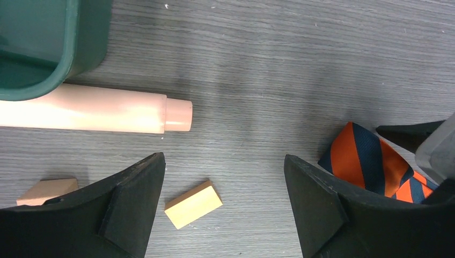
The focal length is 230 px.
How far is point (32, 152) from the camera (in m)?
0.189
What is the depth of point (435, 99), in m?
0.254
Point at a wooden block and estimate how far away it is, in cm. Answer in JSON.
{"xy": [193, 204], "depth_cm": 21.7}
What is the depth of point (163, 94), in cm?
18.3
